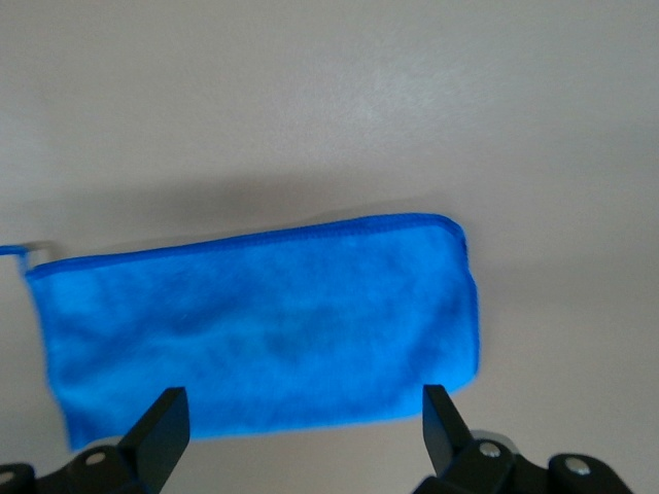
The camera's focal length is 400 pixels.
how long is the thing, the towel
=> Approximately 11.9 inches
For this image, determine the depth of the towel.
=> Approximately 11.0 inches
